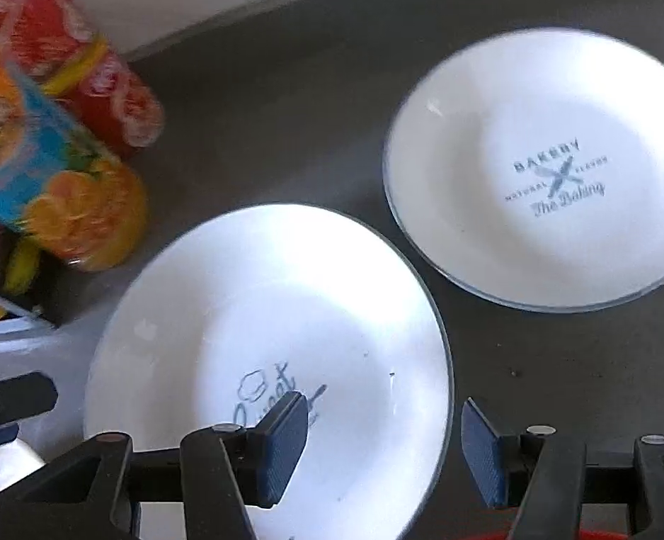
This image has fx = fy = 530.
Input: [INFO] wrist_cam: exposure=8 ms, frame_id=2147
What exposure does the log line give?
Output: 8 ms
Input: Judging by depth only, is the spot at (88, 368) nearer to the viewer than the spot at (337, 489)?
Output: No
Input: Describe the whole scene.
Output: Two white plates with blue-grey rims and printed lettering sit on a dark grey surface. Colourful containers, one with pictures of oranges and another mostly red, are at the upper left. Dark gripper parts show along the bottom edge.
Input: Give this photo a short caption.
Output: Two printed white plates on a dark surface
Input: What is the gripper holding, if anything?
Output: Nothing
Input: Find the distance between the smaller printed plate located at (553, 166) and the camera.
Output: About 259 millimeters
